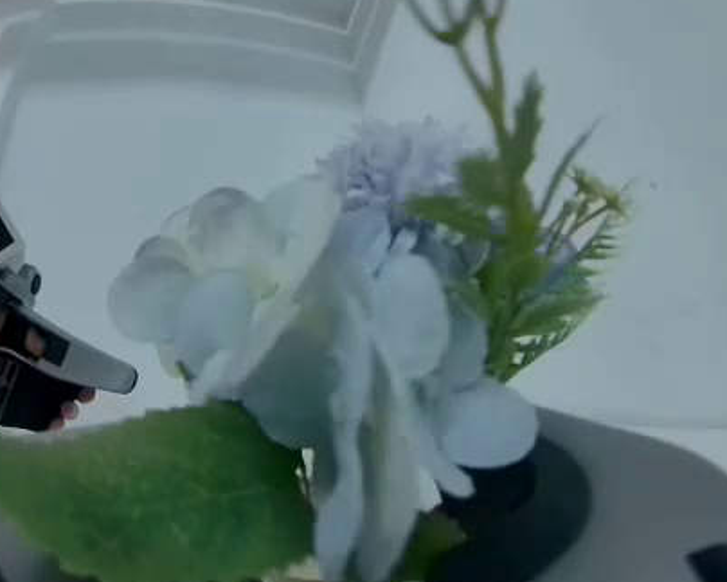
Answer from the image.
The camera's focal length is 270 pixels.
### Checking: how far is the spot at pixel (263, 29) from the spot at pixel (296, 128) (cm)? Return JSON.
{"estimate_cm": 38.4}

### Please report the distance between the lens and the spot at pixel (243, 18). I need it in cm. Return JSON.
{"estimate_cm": 54.0}

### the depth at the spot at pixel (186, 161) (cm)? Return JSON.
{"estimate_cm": 47.5}

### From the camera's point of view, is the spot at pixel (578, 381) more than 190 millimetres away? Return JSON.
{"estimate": true}

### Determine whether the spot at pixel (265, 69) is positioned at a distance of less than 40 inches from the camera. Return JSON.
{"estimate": true}

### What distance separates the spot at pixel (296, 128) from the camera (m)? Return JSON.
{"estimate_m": 0.612}

